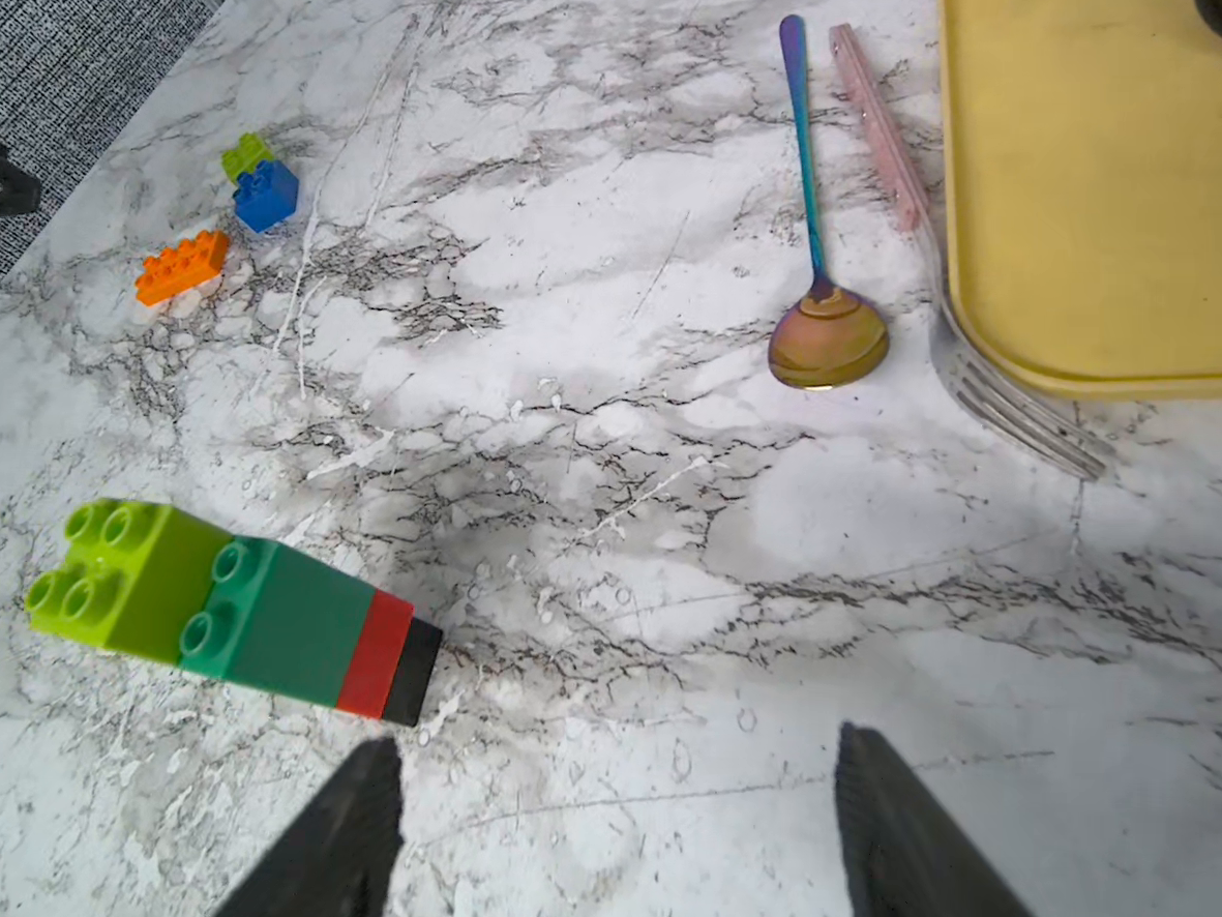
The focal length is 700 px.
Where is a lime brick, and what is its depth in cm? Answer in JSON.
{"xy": [122, 594], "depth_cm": 16.1}
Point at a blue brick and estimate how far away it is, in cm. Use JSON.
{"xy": [267, 188], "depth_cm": 44.9}
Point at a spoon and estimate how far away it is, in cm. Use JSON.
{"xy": [833, 339], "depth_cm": 22.9}
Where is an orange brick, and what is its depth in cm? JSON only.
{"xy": [184, 266], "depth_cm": 45.9}
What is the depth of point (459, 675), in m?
0.247
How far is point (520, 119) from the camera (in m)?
0.403
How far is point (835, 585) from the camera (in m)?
0.211
